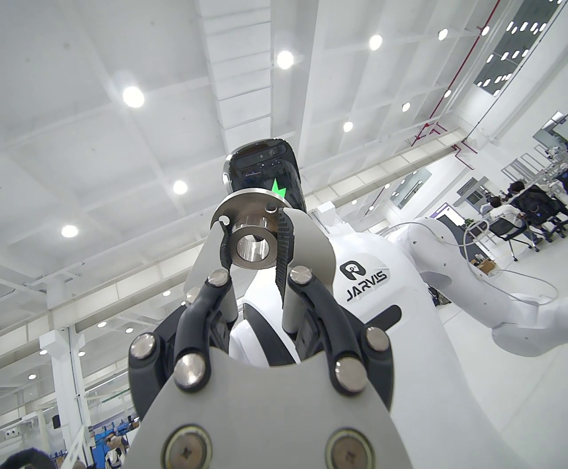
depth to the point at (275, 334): 0.300 metres.
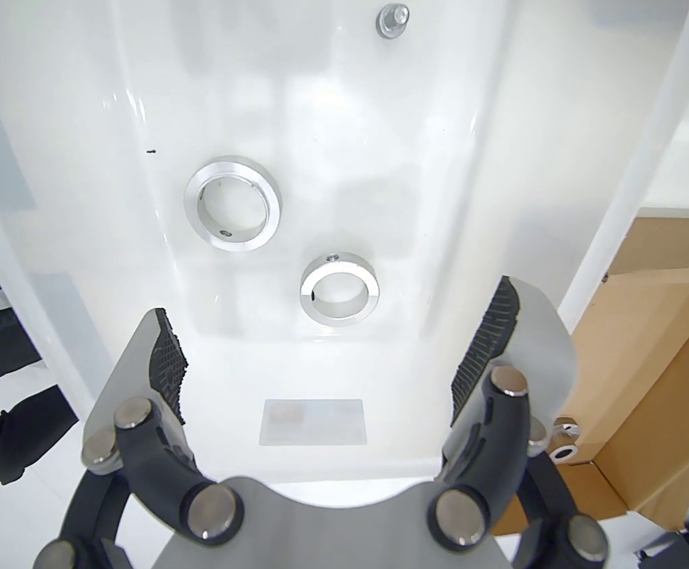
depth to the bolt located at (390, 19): 0.133 metres.
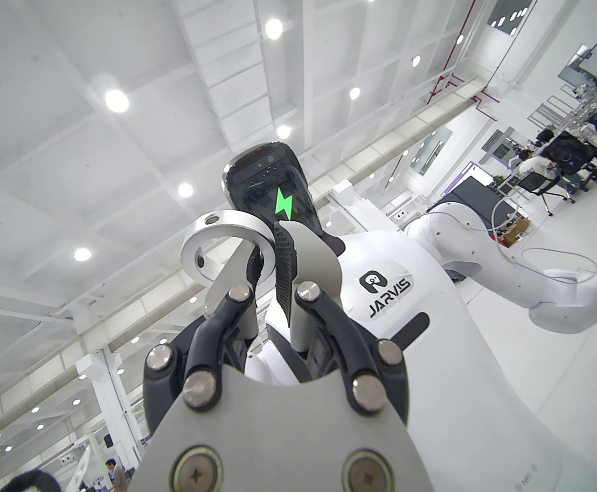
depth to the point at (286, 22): 2.399 metres.
